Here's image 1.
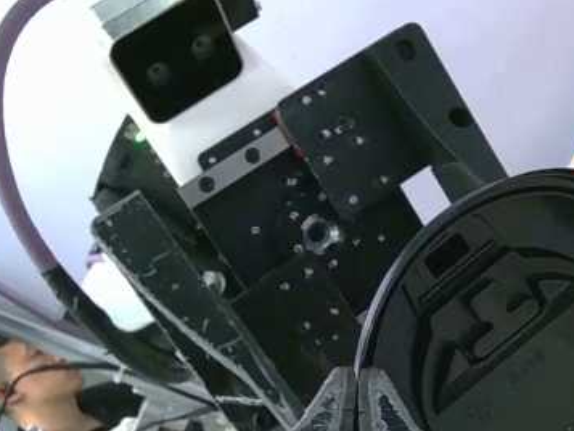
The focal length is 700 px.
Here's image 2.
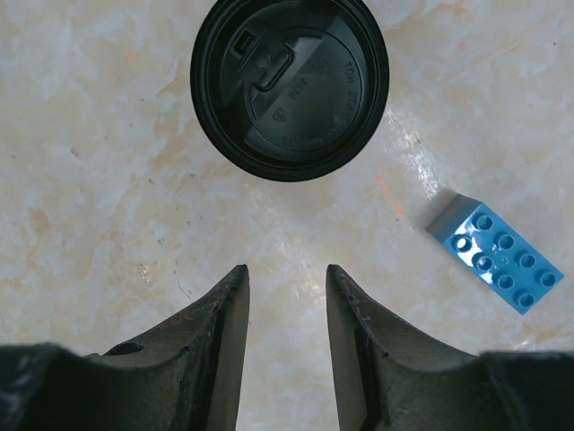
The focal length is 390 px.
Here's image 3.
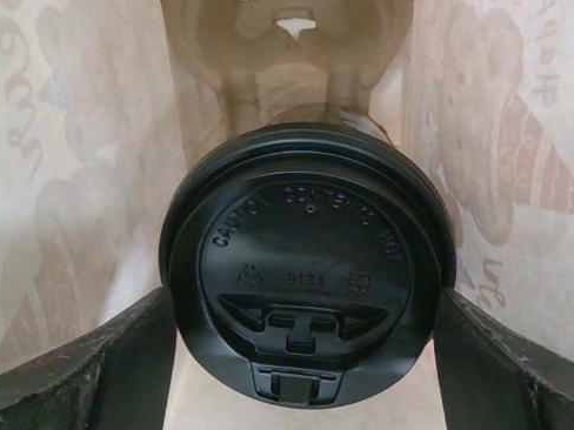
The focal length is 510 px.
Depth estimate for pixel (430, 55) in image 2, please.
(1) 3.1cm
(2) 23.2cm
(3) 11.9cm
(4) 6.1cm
(2)
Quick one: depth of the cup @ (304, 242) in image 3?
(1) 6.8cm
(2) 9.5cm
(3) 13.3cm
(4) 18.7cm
(3)
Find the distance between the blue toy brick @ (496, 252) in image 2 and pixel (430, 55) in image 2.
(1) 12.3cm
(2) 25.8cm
(1)
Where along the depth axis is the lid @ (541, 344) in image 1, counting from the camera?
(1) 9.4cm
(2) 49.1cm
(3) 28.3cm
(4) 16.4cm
(4)
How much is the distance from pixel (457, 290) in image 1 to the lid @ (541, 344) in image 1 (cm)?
2.8cm
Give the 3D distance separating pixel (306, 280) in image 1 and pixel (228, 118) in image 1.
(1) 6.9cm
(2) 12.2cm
(1)
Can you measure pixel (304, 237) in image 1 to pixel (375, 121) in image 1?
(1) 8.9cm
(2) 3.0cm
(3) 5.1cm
(3)
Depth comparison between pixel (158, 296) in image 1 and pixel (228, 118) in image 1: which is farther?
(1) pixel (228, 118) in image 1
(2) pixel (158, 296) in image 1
(1)
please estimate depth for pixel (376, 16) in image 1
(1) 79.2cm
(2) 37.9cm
(1)
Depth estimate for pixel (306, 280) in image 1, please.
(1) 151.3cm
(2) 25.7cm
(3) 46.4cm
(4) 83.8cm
(2)
